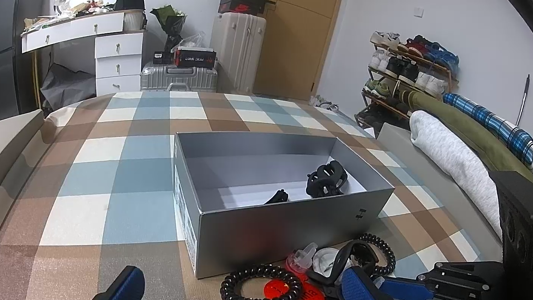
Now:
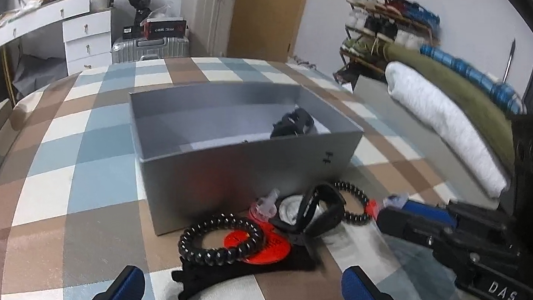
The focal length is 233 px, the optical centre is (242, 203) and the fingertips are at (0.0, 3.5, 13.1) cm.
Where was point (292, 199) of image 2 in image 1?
[325, 251]
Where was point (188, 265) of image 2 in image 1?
out of view
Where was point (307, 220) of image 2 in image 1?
[339, 272]
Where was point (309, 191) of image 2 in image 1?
[346, 250]
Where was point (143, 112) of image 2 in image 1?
[190, 153]
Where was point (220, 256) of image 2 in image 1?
out of view
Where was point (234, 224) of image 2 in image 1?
[273, 274]
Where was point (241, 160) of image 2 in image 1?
[285, 216]
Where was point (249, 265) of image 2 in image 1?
out of view
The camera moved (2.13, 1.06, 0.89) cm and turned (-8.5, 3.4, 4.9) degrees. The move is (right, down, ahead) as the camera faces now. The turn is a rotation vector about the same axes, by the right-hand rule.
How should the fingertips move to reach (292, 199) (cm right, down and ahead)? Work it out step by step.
In image 1: (325, 251)
Lens distortion: too large to triangulate
Depth ≈ 19.3 cm
Right of the camera = (x - centre x) × depth / focal length = (292 - 242) × 19.3 / 233 = 4.1 cm
Down from the camera = (y - centre y) × depth / focal length = (199 - 203) × 19.3 / 233 = -0.3 cm
Offset = (right, down, depth) - fingertips = (4.1, -0.3, 19.3) - (0.0, 3.5, 13.1) = (4.1, -3.8, 6.2) cm
Between the fingers? no
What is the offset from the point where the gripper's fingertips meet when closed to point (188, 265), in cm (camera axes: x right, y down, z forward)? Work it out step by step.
In image 1: out of view, so can't triangulate
Depth ≈ 13.2 cm
Right of the camera ≈ -3.2 cm
Down from the camera ≈ 3.7 cm
Offset = (right, down, depth) - fingertips = (-3.2, 3.7, 13.2) - (0.0, 3.5, 13.1) = (-3.2, 0.2, 0.1) cm
Between the fingers? maybe
